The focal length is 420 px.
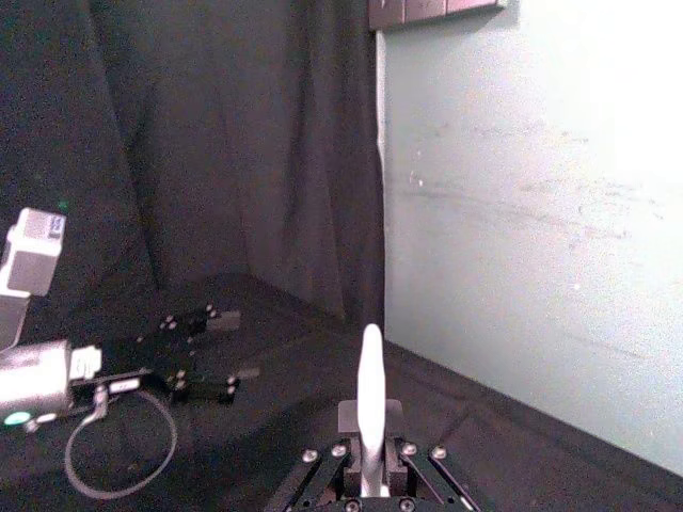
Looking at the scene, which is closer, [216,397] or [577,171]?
[216,397]

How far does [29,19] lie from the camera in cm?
58.2

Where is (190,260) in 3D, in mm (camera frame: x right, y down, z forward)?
(-302, 8, 843)

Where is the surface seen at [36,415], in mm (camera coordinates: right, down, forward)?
(-243, 127, 333)

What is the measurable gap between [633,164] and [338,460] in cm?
66.0

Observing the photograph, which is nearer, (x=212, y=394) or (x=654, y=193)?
(x=212, y=394)

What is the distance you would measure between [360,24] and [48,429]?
2.652ft

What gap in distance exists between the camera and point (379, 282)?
96.4 cm

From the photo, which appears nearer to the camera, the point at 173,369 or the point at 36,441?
the point at 173,369

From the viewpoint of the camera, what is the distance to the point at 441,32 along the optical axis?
2.464ft

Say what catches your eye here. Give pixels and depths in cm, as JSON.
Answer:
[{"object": "handle", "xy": [369, 388], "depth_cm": 14.7}]

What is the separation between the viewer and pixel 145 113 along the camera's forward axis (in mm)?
708

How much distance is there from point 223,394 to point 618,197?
611 millimetres

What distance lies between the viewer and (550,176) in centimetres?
68.1

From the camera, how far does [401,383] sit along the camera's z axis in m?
0.52

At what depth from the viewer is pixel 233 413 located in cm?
47.9

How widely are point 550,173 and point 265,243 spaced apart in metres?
0.56

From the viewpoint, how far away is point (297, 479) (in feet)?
0.39
